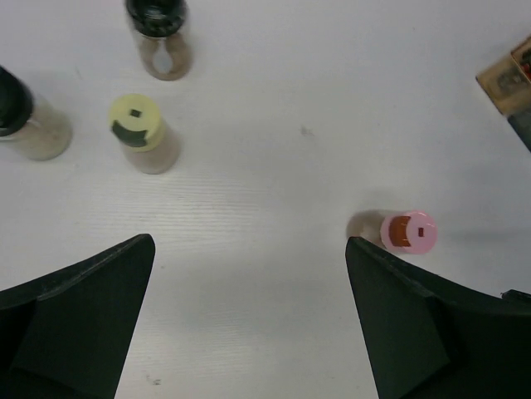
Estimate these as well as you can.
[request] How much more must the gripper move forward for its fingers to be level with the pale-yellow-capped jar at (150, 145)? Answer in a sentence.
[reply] The along-axis distance from the fingertips to the pale-yellow-capped jar at (150, 145) works out to 16.0 cm.
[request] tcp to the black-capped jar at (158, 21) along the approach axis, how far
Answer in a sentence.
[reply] Along where the gripper points, the separation between its tips and the black-capped jar at (158, 21) is 25.2 cm.
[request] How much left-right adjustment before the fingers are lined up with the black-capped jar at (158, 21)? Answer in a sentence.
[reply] The side-to-side move that centers the gripper on the black-capped jar at (158, 21) is 9.7 cm left.
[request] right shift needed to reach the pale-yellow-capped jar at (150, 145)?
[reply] No.
